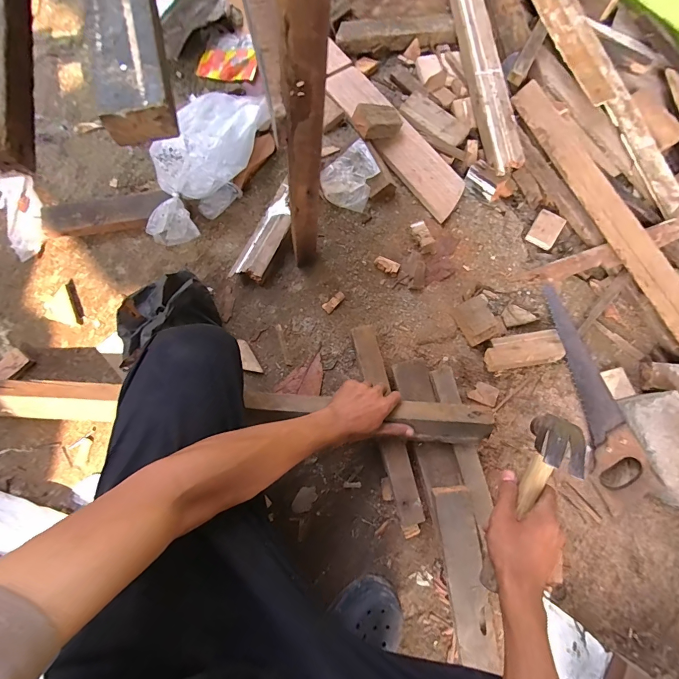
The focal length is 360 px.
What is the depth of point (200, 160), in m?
0.656
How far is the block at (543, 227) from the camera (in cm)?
80.0
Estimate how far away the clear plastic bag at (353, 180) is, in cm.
77.7
